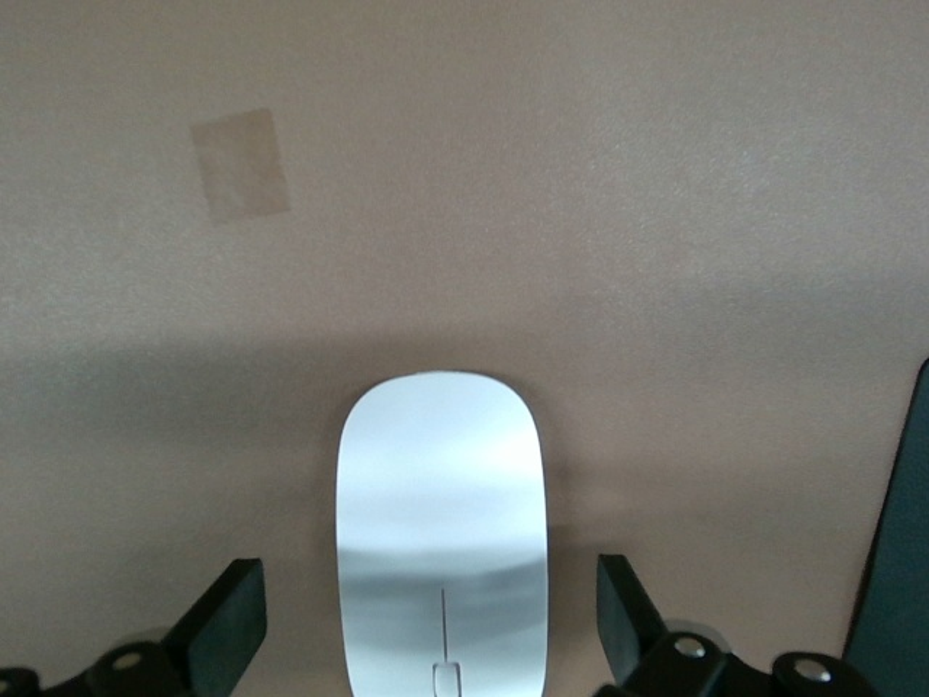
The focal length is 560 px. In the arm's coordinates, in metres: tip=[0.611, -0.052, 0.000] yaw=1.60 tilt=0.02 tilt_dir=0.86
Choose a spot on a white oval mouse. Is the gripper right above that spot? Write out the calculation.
White oval mouse: pixel (440, 532)
Spot straight below the gripper: (433, 567)
Error right in the picture ≈ 0.003 m
Error up in the picture ≈ 0.014 m
Picture right, in the arm's axes = (cos(yaw), sin(yaw)) = (cos(1.60), sin(1.60)) = (-0.029, 1.000)
Picture up, in the arm's axes = (-sin(yaw), cos(yaw)) = (-1.000, -0.029)
Move = error right × picture right + error up × picture up = 0.003 × (-0.029, 1.000) + 0.014 × (-1.000, -0.029) = (-0.014, 0.003) m
Target = tip + move = (0.611, -0.052) + (-0.014, 0.003) = (0.597, -0.049) m
Distance to move = √((-0.014)² + 0.003²) = 0.014 m
Lined up (within 0.02 m)? 0.014 < 0.02, so yes
